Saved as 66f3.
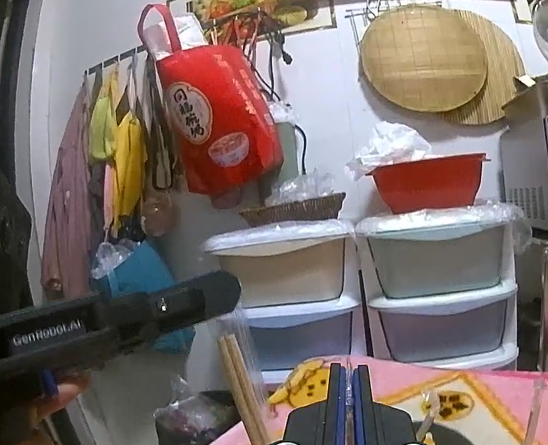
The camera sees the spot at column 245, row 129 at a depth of 98.1 cm.
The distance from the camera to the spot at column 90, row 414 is 135.0 cm.
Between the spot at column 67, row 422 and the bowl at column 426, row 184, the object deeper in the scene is the spot at column 67, row 422.
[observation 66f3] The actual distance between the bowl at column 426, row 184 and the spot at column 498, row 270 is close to 25.0 cm.
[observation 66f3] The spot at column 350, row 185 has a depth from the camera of 94.6 cm.
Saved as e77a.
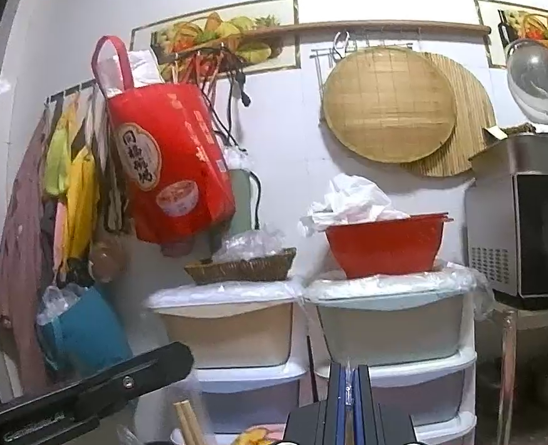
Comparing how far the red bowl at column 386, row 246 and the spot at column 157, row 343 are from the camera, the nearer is the red bowl at column 386, row 246.
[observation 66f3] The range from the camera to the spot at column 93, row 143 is 123.5 cm.
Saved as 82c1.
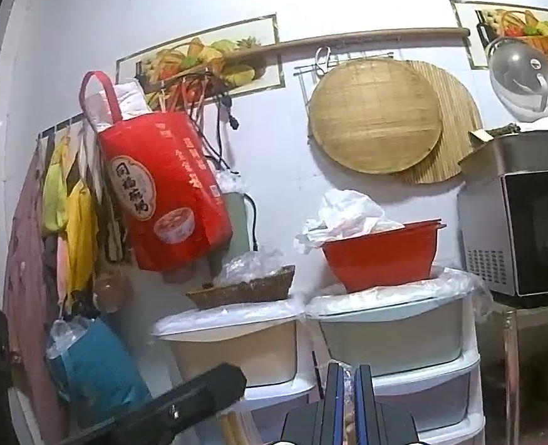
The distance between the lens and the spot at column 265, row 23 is 118.7 cm.
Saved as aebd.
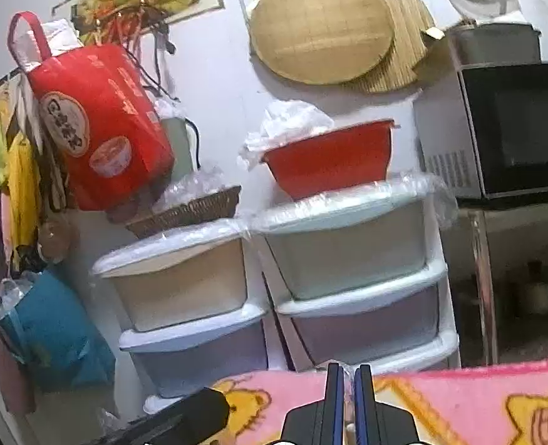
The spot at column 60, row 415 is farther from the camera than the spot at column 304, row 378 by 44.0 cm.
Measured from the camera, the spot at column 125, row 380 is 110.6 cm away.
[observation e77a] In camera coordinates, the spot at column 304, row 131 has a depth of 110.7 cm.
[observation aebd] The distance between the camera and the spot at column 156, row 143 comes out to 90.1 cm.
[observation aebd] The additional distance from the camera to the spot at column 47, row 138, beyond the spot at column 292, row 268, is 32.6 cm.
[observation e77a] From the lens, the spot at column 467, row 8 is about 105.0 cm away.
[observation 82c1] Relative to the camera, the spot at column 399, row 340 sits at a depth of 70.7 cm.
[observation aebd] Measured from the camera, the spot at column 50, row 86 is 73.0 cm away.
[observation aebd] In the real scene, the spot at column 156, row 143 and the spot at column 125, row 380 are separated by 74.0 cm, point to point.
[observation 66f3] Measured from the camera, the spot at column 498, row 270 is 73.4 cm away.
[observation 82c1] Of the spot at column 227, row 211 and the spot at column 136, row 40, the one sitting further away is the spot at column 136, row 40.
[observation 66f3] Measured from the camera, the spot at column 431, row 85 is 101.7 cm away.
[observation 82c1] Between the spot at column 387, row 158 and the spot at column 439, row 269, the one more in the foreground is the spot at column 439, row 269.
